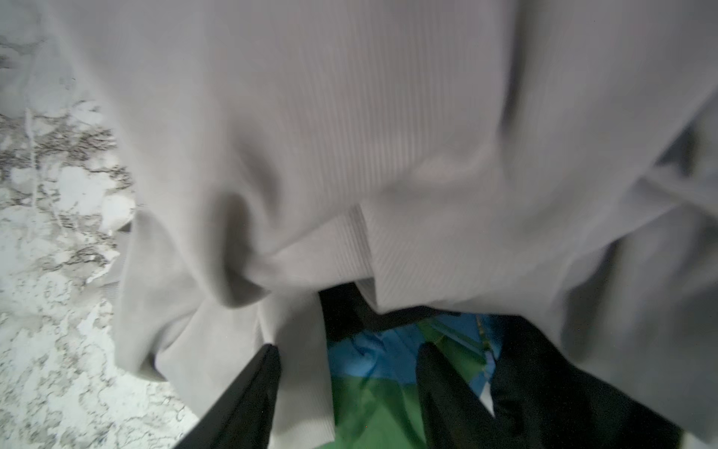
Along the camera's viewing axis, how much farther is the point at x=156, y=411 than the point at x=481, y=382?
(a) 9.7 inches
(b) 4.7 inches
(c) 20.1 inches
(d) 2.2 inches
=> (d)
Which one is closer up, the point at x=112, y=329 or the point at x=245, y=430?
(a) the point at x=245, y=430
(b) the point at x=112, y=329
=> (a)
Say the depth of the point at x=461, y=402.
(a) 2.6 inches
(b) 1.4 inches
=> (a)
